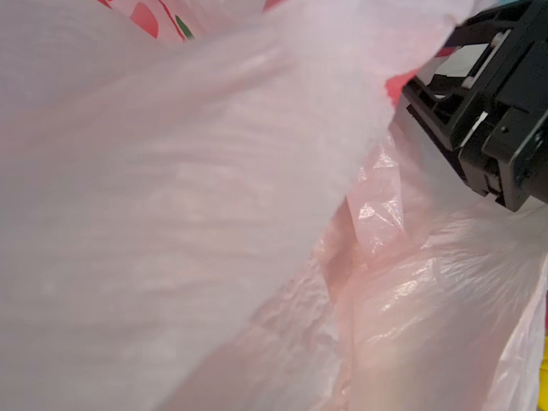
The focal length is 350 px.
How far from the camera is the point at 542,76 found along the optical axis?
0.126m

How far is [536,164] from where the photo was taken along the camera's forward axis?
140mm

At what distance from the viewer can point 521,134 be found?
0.128m

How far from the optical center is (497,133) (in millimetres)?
128

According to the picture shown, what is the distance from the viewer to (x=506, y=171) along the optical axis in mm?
139

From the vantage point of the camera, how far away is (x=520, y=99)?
127 millimetres

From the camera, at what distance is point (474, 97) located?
136 millimetres
